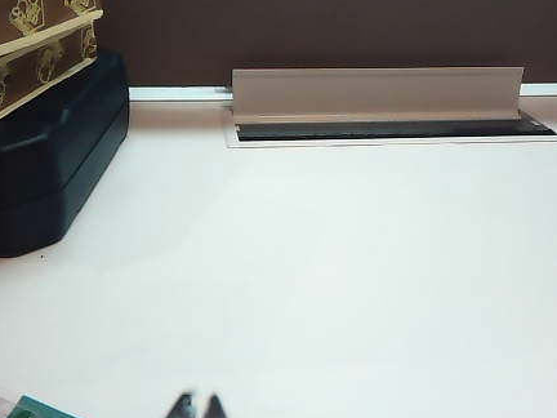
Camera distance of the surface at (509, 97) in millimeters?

761 mm

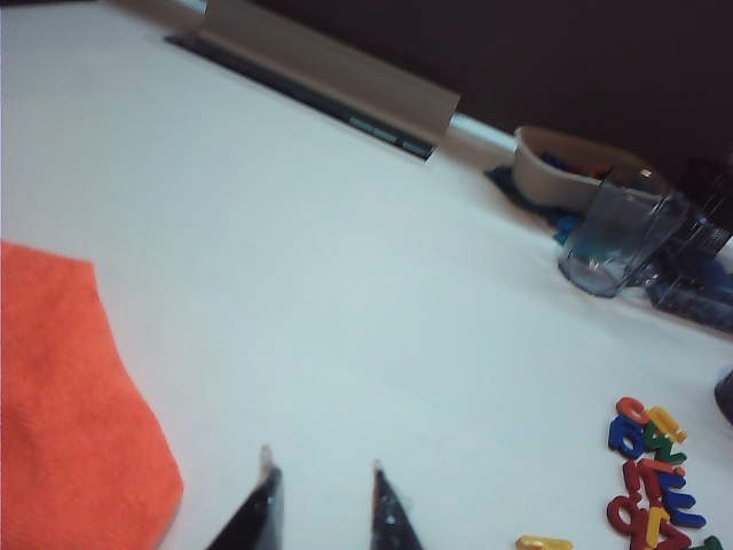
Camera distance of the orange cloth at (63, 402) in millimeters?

208 mm

